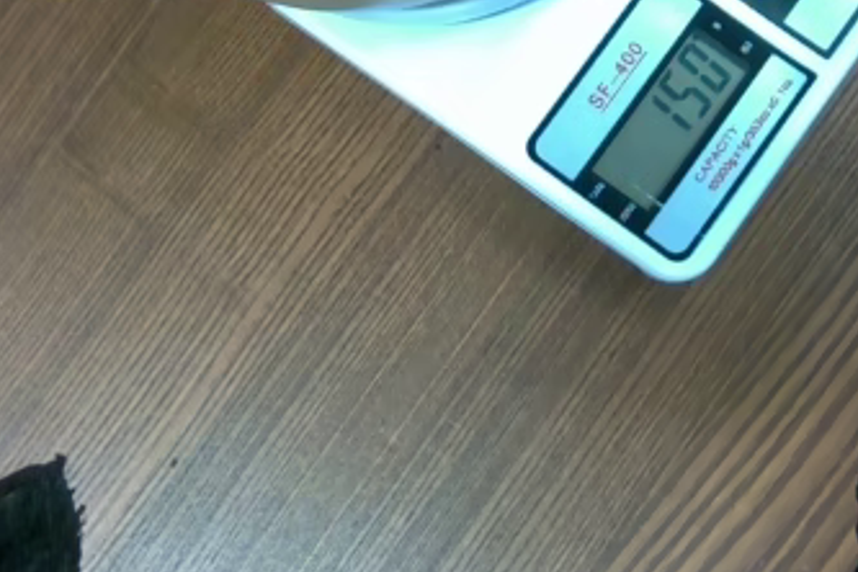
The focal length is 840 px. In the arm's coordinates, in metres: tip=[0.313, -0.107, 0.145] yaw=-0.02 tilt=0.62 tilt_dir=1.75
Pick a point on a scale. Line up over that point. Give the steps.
Scale: pixel (635, 68)
Going straight down, the gripper lands at: (559, 414)
Offset right in the image ≈ 0.023 m
Offset up in the image ≈ 0.098 m
Image right, in the arm's axes = (cos(yaw), sin(yaw)) = (cos(-0.02), sin(-0.02)) = (1.000, -0.020)
Image up, in the arm's axes = (-sin(yaw), cos(yaw)) = (0.020, 1.000)
Move = offset right * image right + offset up * image up = 0.023 * (1.000, -0.020) + 0.098 * (0.020, 1.000) = (0.025, 0.098) m
Goal = tip + move = (0.313, -0.107) + (0.025, 0.098) = (0.338, -0.009) m
Length of the move = sqrt(0.025^2 + 0.098^2) = 0.101 m
Already lined up (within 0.02 m)? 0.101 >= 0.02, so no
